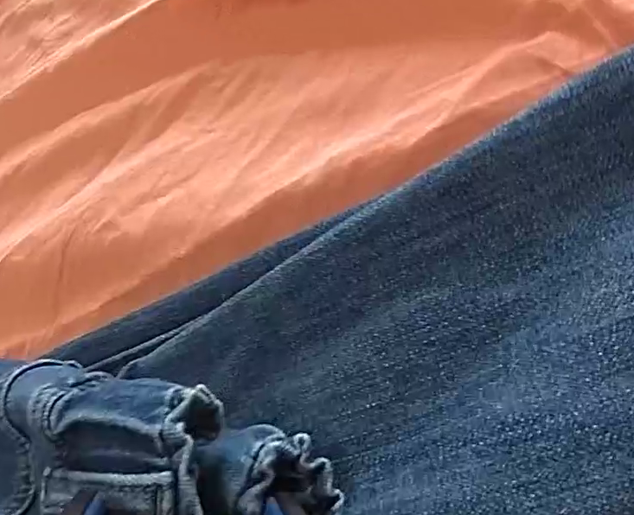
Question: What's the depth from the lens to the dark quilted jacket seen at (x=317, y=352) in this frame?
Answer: There isn't a dark quilted jacket in this view.

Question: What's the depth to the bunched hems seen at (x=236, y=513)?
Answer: 13cm

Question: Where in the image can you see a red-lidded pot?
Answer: I can't tell, because I don't see any red-lidded pot.

